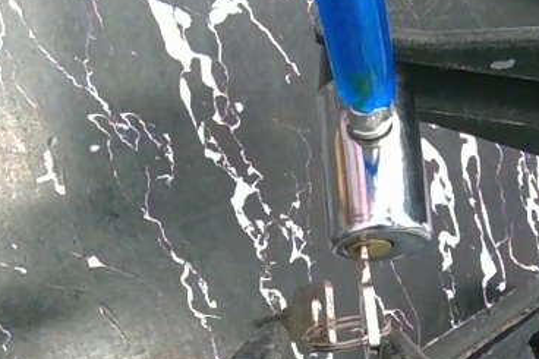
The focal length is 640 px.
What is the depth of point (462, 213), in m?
0.392
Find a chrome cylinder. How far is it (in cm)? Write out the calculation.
Pixel: (378, 208)
Edges: (326, 173), (422, 166)
Size in the image = √((422 - 326)² + (173 - 166)²) = 96 px
Physical size ≈ 2.2 cm
Distance = focal length × physical size / size in the image = 640 × 2.2 / 96 = 14.7 cm
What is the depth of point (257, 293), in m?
0.280
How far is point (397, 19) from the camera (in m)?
0.148
